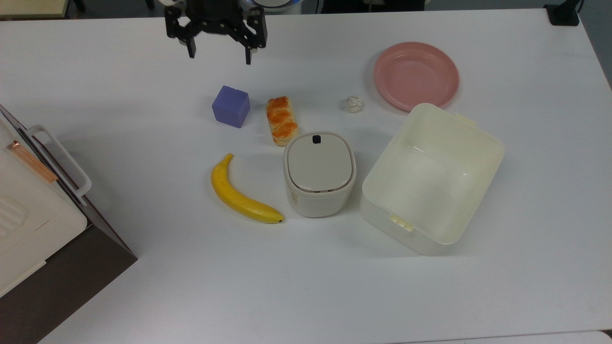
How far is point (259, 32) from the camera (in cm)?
63.7
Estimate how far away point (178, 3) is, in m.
0.618
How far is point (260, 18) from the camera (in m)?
0.622
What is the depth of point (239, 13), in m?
0.615
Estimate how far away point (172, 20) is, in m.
0.630
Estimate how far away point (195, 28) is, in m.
0.633
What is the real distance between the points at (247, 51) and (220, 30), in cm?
5.5
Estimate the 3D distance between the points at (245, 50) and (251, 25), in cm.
5.6
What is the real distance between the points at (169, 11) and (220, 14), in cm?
8.5
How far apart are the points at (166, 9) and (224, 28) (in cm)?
8.5
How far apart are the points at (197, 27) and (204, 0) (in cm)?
7.7
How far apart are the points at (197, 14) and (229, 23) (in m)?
0.055
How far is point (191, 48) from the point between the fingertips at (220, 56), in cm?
4.7
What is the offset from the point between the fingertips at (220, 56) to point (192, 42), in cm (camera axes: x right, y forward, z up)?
-4.1, -1.8, 1.8
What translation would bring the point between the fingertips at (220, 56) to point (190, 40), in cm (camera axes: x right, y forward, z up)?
-4.1, -3.6, 1.4
